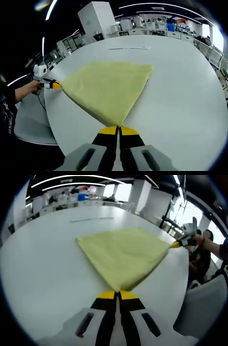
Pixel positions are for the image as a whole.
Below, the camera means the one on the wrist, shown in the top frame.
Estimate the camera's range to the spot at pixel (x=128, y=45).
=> The depth is 46.4 cm.
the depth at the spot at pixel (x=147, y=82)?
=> Estimated at 19.1 cm.
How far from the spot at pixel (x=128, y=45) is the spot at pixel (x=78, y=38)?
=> Around 660.5 cm.
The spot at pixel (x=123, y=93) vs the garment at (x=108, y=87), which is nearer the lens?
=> the spot at pixel (x=123, y=93)
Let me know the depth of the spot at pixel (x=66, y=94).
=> The camera is 26.2 cm from the spot at pixel (x=66, y=94).
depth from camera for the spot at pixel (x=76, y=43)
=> Somewhere near 487.4 cm.
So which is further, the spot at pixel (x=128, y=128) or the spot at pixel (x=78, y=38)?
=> Looks like the spot at pixel (x=78, y=38).
